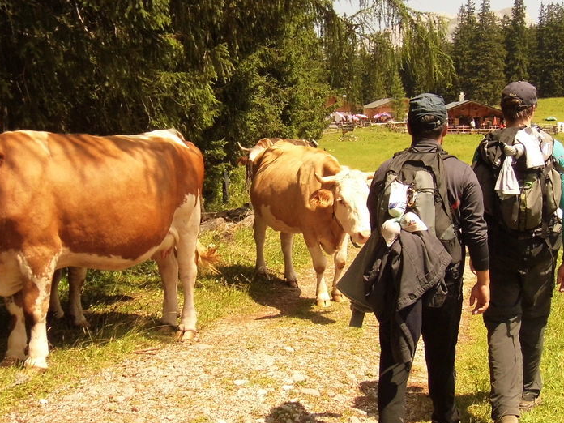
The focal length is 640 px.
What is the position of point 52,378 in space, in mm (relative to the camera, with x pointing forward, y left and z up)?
(5244, 1842, -1337)

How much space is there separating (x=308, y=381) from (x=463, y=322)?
2.70m

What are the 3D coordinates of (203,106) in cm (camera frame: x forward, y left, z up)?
(961, 117, 158)

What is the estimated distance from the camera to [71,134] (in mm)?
6043

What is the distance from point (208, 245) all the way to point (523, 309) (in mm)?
6353

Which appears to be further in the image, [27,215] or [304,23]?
[304,23]

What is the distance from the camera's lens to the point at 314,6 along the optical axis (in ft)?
25.1

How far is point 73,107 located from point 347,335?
3.97 m

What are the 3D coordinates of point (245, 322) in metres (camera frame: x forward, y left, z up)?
(7.19, 0.40, -1.24)

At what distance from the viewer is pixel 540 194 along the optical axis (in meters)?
4.05

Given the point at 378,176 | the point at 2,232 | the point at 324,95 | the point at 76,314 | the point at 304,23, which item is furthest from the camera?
the point at 324,95

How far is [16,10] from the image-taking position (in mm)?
5631

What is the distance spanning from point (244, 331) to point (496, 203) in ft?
11.3

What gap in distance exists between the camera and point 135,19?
5.99 meters

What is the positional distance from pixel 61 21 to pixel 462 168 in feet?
13.0

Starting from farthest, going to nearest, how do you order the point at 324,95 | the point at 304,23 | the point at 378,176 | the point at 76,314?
the point at 324,95
the point at 304,23
the point at 76,314
the point at 378,176

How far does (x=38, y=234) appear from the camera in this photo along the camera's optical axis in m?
5.34

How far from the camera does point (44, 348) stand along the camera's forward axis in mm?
5463

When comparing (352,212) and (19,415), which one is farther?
(352,212)

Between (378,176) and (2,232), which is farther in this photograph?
(2,232)

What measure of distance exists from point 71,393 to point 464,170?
3362 millimetres

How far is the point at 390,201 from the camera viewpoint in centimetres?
370

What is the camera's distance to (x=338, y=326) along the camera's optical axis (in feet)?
23.0
